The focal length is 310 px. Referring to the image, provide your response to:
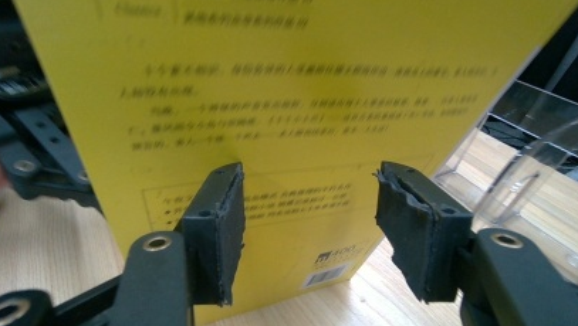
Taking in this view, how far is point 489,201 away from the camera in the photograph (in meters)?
0.226

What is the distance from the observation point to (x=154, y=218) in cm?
12.0

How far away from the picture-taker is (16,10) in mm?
130

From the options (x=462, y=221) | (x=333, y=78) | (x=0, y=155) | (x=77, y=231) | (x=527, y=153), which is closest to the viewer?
(x=462, y=221)

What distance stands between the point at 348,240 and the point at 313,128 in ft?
0.341

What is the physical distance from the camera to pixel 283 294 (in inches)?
8.73

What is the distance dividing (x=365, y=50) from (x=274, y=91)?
33 millimetres

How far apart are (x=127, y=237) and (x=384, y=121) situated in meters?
0.108

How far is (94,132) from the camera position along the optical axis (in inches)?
3.46

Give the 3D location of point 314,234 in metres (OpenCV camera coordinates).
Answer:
(0.014, 0.041, 0.175)

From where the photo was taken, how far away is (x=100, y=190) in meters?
0.103

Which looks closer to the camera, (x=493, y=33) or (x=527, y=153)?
(x=493, y=33)

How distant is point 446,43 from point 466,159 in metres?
0.356

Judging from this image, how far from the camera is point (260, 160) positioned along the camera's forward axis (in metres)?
0.120

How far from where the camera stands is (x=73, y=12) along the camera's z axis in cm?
6.7

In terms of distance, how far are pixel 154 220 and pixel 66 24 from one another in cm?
7.5

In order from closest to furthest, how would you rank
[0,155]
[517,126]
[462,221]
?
[462,221]
[0,155]
[517,126]

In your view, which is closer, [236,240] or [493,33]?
[236,240]

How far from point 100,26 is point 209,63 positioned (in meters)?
0.027

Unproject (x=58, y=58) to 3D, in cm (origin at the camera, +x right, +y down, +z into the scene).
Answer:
(-5.5, -2.5, 7.2)

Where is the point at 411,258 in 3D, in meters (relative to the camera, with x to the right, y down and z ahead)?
(0.032, 0.025, 0.080)

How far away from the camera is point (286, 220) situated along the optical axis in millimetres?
155
